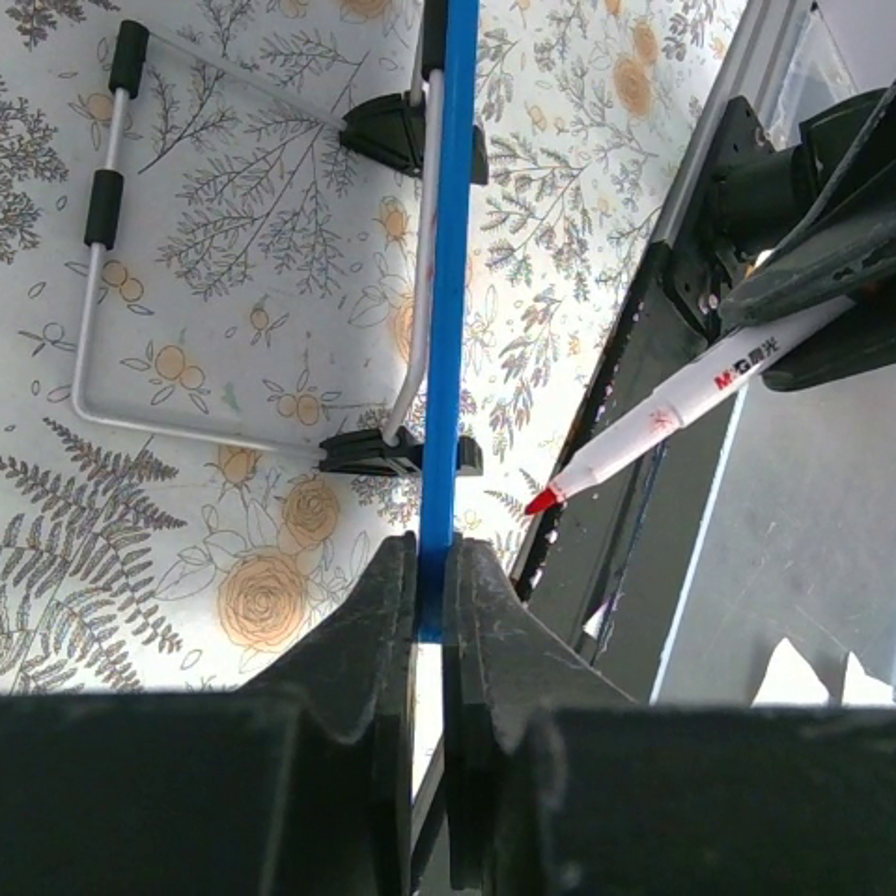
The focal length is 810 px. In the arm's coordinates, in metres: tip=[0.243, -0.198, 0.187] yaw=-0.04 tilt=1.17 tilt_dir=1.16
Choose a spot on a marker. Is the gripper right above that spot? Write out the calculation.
Marker: at (755, 346)
Going straight down, the gripper lands at: (119, 568)
Offset right in the picture ≈ 0.047 m
Offset up in the picture ≈ 0.041 m
Picture right, in the arm's axes = (cos(yaw), sin(yaw)) = (cos(-0.04), sin(-0.04)) = (0.999, -0.040)
Picture up, in the arm's axes = (-sin(yaw), cos(yaw)) = (0.040, 0.999)
Move = offset right × picture right + offset up × picture up = 0.047 × (0.999, -0.040) + 0.041 × (0.040, 0.999) = (0.049, 0.039) m
New position = tip + move = (0.243, -0.198) + (0.049, 0.039) = (0.292, -0.159) m
Distance to move = √(0.049² + 0.039²) = 0.063 m
Lined up (within 0.02 m)? 0.063 ≥ 0.02, so no
